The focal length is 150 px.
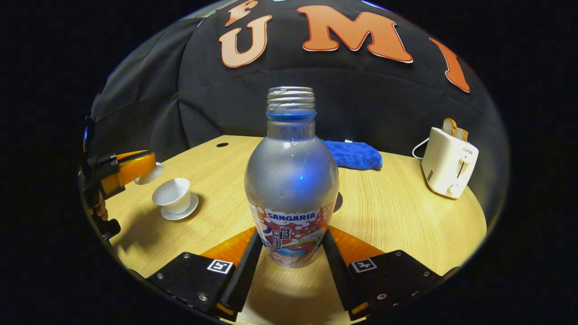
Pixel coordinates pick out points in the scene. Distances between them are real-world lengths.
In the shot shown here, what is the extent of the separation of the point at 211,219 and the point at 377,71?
1.657ft

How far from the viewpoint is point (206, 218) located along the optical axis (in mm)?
181

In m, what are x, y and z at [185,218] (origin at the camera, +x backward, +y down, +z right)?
(-0.175, 0.097, -0.171)

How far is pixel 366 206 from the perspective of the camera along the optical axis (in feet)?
0.638

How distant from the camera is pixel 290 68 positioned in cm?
33.4

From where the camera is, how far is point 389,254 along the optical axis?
0.204 ft

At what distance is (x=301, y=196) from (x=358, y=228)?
146 millimetres

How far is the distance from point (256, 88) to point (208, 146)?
30.1 cm

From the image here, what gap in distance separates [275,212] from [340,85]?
0.391 metres

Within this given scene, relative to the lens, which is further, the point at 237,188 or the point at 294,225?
the point at 237,188

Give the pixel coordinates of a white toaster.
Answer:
[449,162]

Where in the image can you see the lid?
[151, 174]

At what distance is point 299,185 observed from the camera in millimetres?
68

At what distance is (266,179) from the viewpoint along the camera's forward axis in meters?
0.071

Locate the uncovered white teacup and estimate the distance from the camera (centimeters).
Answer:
[171,194], 18.4 centimeters

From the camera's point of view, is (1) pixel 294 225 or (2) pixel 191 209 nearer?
(1) pixel 294 225

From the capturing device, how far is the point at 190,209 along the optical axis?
7.27 inches

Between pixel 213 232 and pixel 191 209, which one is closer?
pixel 213 232

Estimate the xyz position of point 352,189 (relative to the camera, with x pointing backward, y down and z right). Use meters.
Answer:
(-0.234, 0.046, 0.109)

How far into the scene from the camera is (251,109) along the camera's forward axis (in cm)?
47.6
